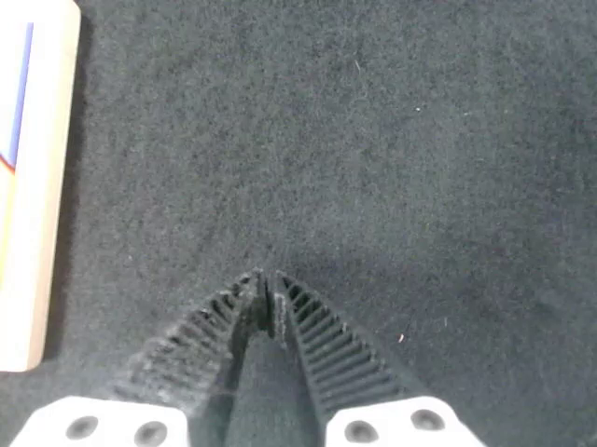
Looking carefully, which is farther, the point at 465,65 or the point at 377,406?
the point at 465,65

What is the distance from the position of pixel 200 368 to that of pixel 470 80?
125 millimetres

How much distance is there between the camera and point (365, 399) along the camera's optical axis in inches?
3.36

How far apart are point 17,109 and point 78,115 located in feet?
0.06

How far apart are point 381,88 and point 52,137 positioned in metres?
0.11

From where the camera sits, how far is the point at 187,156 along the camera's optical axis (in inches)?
5.62

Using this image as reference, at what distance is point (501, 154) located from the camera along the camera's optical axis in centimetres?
14.4

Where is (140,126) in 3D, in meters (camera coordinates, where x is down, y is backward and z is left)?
(-0.031, -0.143, 0.051)

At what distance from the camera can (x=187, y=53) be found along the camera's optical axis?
0.14 m

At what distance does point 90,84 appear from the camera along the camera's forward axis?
0.14 meters

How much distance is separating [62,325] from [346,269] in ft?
0.31

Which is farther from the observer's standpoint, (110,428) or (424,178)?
(424,178)

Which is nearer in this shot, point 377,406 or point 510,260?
point 377,406

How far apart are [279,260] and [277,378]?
3.8 cm

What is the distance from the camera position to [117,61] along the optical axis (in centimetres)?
14.4

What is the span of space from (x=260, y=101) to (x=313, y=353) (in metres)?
0.09

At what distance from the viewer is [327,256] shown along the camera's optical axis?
141mm

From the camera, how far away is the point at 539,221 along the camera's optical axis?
14.3 cm

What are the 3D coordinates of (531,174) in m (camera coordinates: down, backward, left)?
(-0.014, -0.144, -0.080)

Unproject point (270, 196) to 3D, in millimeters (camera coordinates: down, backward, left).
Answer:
(-7, -142, 7)

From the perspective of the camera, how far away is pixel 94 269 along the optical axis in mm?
140
